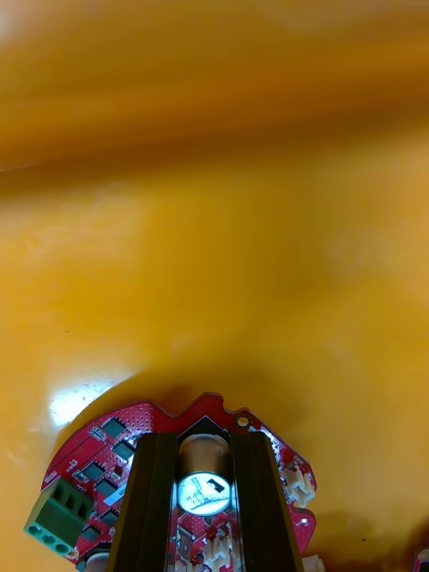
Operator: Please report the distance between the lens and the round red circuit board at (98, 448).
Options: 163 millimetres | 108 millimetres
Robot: 108 millimetres
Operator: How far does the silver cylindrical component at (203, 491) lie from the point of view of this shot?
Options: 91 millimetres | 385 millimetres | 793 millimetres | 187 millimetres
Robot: 91 millimetres
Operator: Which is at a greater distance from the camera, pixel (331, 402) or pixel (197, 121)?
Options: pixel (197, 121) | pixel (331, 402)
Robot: pixel (331, 402)
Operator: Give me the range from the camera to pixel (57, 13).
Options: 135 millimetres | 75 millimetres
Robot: 75 millimetres
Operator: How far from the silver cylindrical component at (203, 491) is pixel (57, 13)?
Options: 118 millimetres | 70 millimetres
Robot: 118 millimetres
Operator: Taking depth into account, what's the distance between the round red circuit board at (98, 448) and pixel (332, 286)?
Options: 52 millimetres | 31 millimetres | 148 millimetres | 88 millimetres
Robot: 88 millimetres
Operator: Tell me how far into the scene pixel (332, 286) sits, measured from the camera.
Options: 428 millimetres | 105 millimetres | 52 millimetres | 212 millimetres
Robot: 105 millimetres
